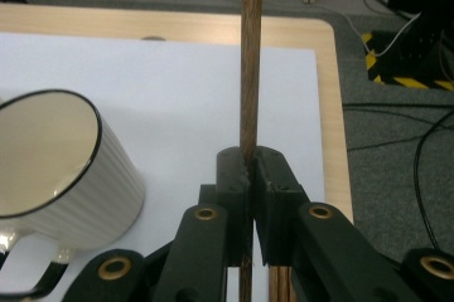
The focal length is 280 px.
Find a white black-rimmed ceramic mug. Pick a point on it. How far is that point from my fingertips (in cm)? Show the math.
Where the fingertips would meet: at (244, 167), depth ≈ 11.2 cm
White black-rimmed ceramic mug: at (49, 179), depth ≈ 21.8 cm
Forward = object depth - fingertip depth = 21.8 - 11.2 = 10.6 cm
Right of the fingertips ≈ -14.7 cm
Down from the fingertips ≈ 1.6 cm
Total distance = √(forward² + right² + down²) = √(10.6² + (-14.7)² + 1.6²) = 18.2 cm
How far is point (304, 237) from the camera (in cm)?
6.6
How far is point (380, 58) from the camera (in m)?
1.259
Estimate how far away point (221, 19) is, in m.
0.402
